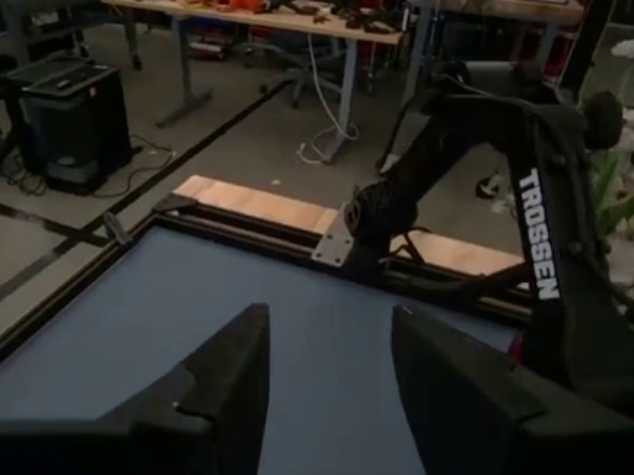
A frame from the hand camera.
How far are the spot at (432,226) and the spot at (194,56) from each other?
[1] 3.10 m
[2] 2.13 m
1
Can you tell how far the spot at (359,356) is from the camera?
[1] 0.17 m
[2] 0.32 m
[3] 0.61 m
3
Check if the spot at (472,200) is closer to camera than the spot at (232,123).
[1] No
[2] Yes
2
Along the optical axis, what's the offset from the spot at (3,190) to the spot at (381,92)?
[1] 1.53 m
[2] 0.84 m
1
